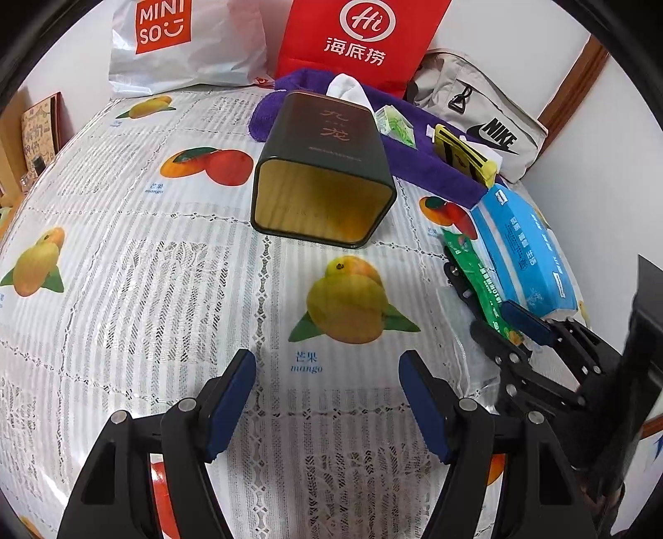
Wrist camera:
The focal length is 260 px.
(1) Is it more than 170 mm from the camera to the spot at pixel (367, 479)? Format: JSON
Solution: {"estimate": false}
(2) What distance is the dark tin at (327, 166) from the camera at? I need it in millimeters. A rough figure will do. Format: JSON
Solution: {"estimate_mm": 121}
(3) Where along the depth axis is the spot at pixel (264, 287), counting from the camera? I need it in millimeters. A rough figure will do. Format: JSON
Solution: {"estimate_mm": 147}
(4) Is the spot at pixel (316, 100) in excess of 100 mm from the lens? Format: JSON
Solution: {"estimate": true}
(5) Find the real distance, not the image one, between the dark tin at (327, 166) and the spot at pixel (401, 490). I need it in millimeters. A rough figure will do. Format: JSON
Solution: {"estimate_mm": 185}
(6) is the spot at pixel (448, 149) closer than 400 mm to the camera
Format: JSON
Solution: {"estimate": true}
(7) In this image, which is closer: the spot at pixel (401, 490) or the spot at pixel (450, 173)? Format: JSON
Solution: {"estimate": "spot at pixel (401, 490)"}
